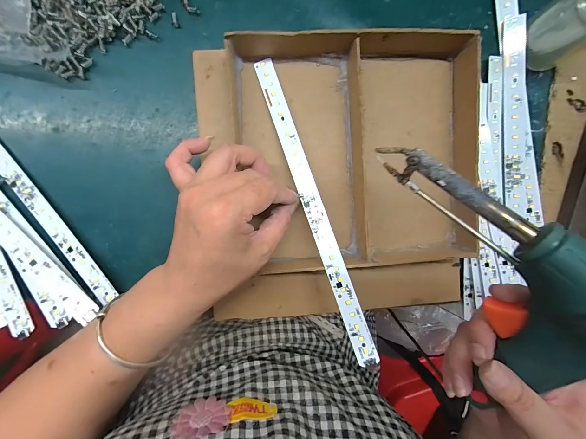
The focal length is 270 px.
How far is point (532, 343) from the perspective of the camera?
16.2cm

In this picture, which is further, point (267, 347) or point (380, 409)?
point (267, 347)

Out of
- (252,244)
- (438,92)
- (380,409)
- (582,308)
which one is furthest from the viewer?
(438,92)

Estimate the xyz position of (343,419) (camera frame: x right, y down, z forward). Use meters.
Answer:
(0.038, 0.151, 0.202)

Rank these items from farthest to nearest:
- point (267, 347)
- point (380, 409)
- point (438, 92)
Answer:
point (267, 347), point (438, 92), point (380, 409)

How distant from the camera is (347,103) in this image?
0.26 meters

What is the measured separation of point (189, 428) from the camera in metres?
0.18

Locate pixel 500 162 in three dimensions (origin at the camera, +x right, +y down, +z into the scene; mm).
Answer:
(214, -59, 275)

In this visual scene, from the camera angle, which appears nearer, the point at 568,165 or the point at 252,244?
the point at 252,244

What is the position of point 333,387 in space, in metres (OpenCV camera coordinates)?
(0.036, 0.150, 0.238)

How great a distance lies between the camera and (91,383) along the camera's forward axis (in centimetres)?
19.8

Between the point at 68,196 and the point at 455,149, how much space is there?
14.61 inches

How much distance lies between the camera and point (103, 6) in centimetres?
23.2

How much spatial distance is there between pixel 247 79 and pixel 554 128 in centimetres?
31.7

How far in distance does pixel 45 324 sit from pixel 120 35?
26.5 cm

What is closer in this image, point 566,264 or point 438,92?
point 566,264

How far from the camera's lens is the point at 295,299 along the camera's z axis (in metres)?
0.27

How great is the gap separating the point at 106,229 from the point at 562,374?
1.174ft

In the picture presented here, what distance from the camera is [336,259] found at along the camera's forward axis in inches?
9.17

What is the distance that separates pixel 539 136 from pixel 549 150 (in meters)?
0.02

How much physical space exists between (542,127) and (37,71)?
19.07 inches

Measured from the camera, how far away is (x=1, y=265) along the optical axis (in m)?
0.24

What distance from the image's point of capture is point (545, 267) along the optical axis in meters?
0.14
